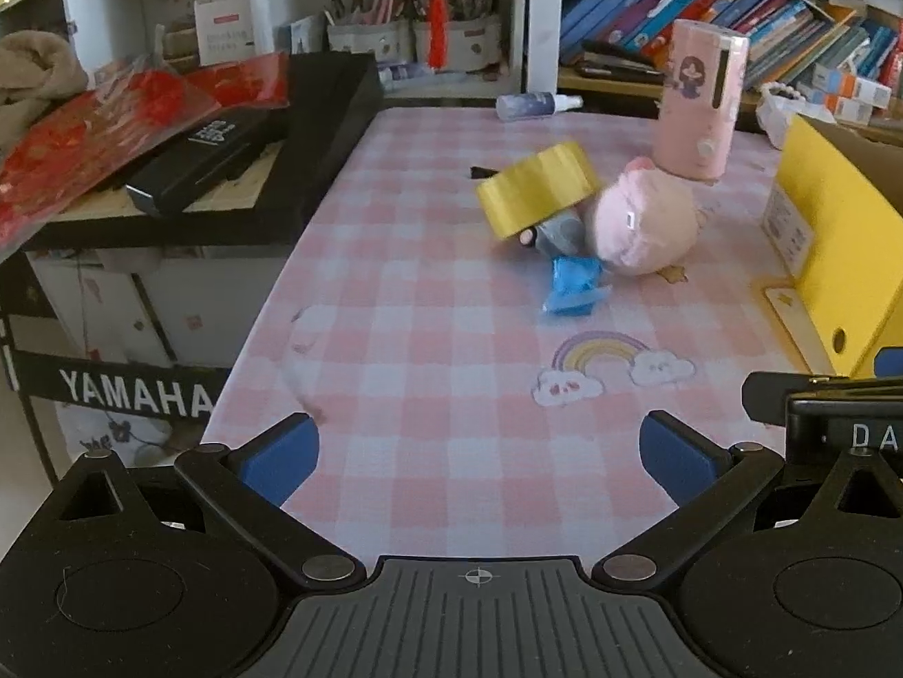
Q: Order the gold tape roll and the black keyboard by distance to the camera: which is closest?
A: gold tape roll
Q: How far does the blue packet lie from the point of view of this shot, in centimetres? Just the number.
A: 33.1
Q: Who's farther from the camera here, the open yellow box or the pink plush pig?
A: pink plush pig
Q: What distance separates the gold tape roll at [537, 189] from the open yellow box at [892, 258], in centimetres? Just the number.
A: 24.1
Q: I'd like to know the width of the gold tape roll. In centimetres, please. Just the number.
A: 4.6
